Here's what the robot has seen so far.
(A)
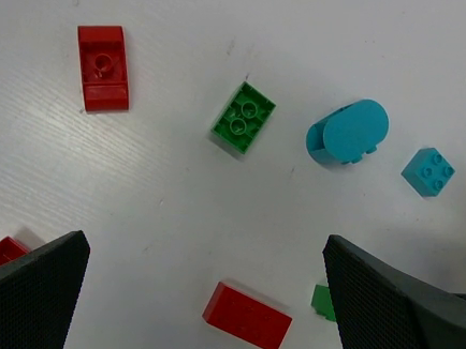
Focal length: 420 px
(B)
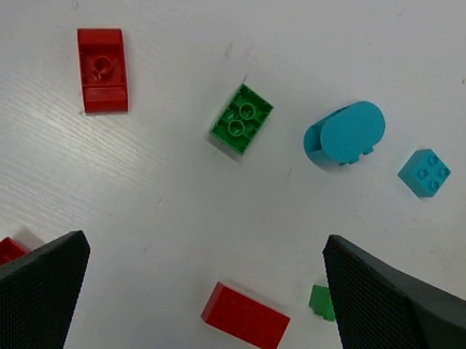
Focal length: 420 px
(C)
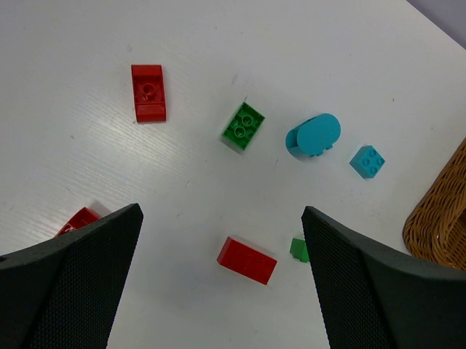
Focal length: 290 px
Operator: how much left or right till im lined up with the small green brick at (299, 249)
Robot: right: 8.6 cm
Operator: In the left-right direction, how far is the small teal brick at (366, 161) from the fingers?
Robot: right: 18.0 cm
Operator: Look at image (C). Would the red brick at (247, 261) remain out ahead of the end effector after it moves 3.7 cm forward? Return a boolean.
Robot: true
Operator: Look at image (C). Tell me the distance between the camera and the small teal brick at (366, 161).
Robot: 36.9 cm
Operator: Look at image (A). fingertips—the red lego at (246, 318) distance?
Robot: 19.3 cm
